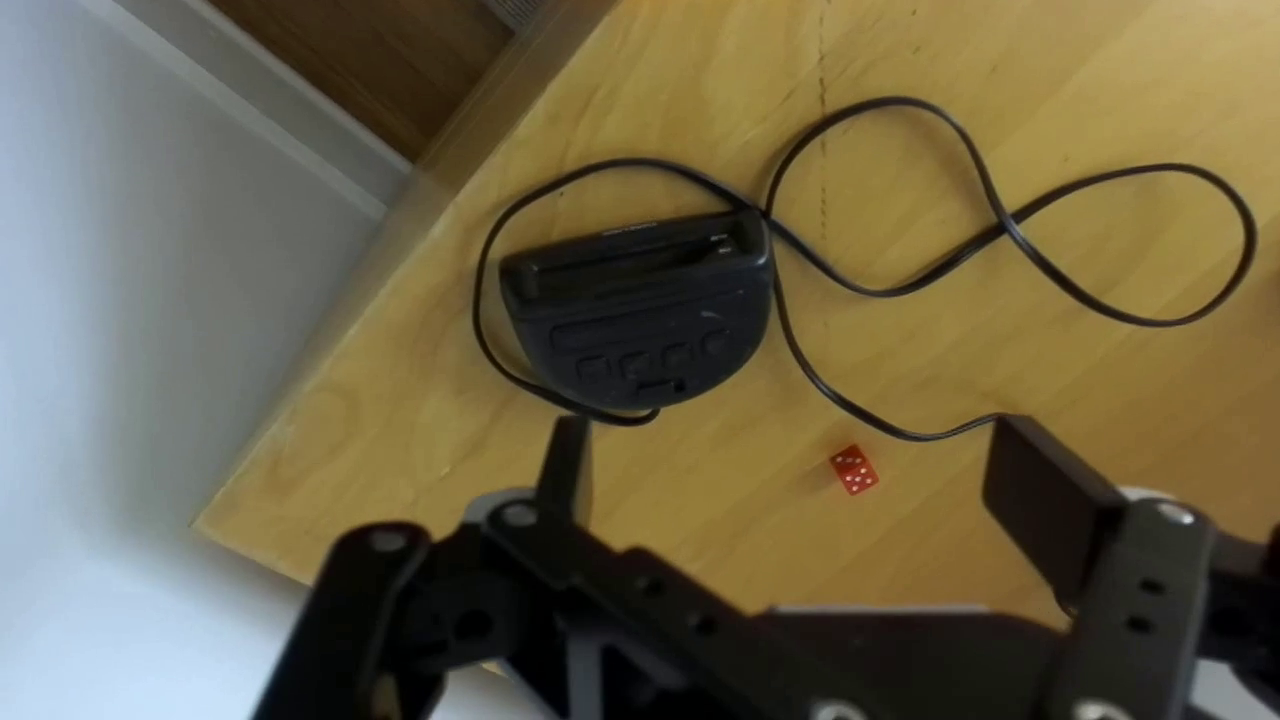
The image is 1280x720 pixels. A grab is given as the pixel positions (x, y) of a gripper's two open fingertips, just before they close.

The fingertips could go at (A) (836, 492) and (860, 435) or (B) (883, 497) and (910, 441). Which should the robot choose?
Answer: A

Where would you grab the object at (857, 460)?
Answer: [[814, 481], [887, 447]]

